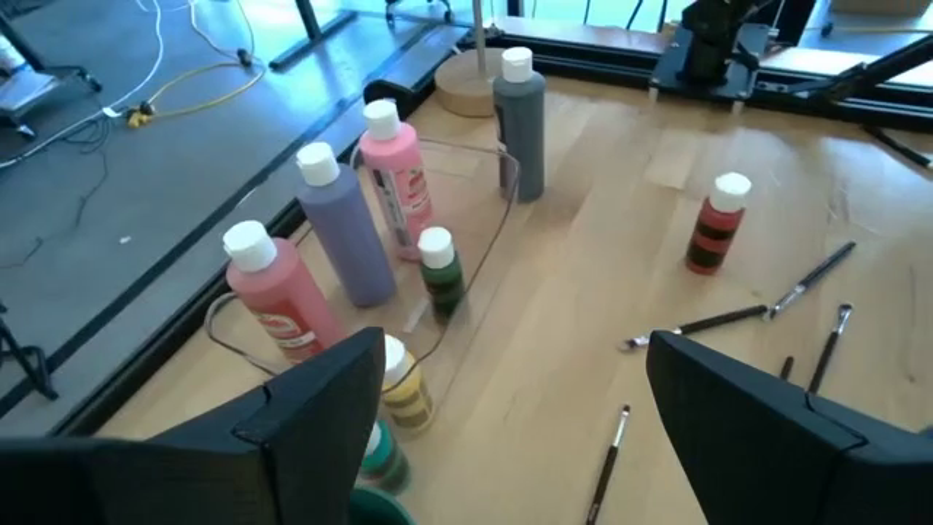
The true width of the small green bottle at pixel (442, 271) is 3.2 centimeters.
